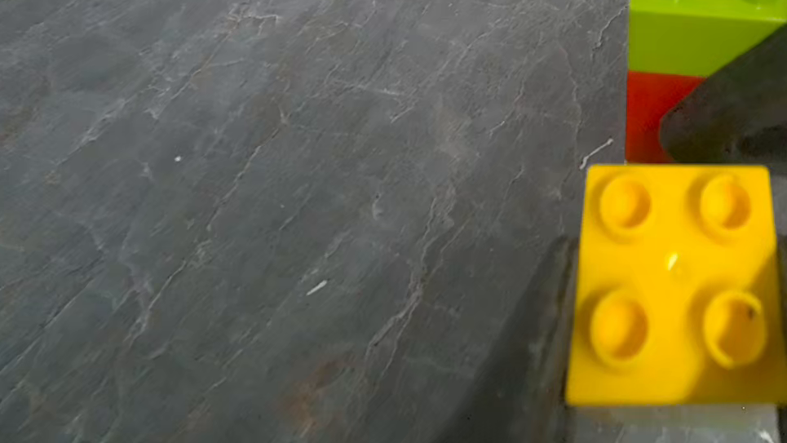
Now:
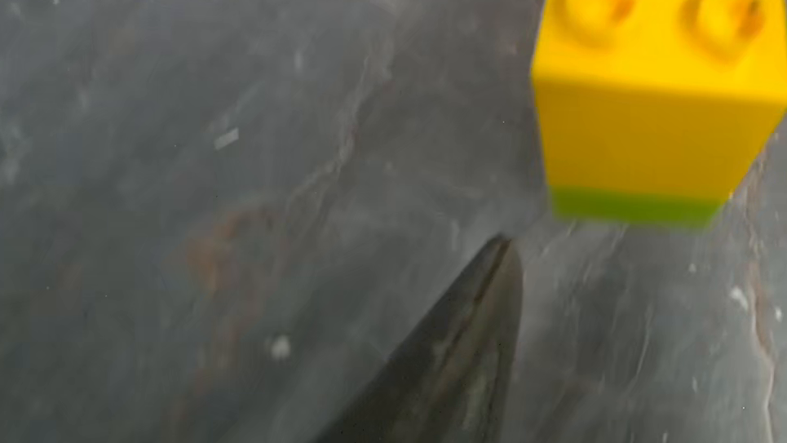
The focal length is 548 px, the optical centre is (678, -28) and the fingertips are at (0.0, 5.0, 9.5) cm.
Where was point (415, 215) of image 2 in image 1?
[474, 359]
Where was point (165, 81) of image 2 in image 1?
[266, 234]
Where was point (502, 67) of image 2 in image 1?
[548, 210]
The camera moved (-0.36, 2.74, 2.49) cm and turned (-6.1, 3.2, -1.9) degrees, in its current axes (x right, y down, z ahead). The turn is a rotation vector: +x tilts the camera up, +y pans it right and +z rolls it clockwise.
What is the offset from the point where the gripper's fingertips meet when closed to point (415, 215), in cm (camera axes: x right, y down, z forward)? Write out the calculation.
Match in image 1: (474, 359)
Lens distortion: small, but non-square pixels can throw off triangulation
Depth by eye ≈ 14.1 cm
Right of the camera ≈ -6.8 cm
Down from the camera ≈ 5.9 cm
Offset = (right, down, depth) - fingertips = (-6.8, 5.9, 14.1) - (0.0, 5.0, 9.5) = (-6.8, 0.9, 4.6) cm
Would the fingertips close on that exact spot? no
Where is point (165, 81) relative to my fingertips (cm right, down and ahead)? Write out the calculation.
Match in image 1: (266, 234)
Lens distortion: small, but non-square pixels can throw off triangulation
Depth by eye ≈ 15.0 cm
Right of the camera ≈ -14.1 cm
Down from the camera ≈ 2.8 cm
Offset = (right, down, depth) - fingertips = (-14.1, 2.8, 15.0) - (0.0, 5.0, 9.5) = (-14.1, -2.2, 5.5) cm
Would the fingertips close on that exact spot? no
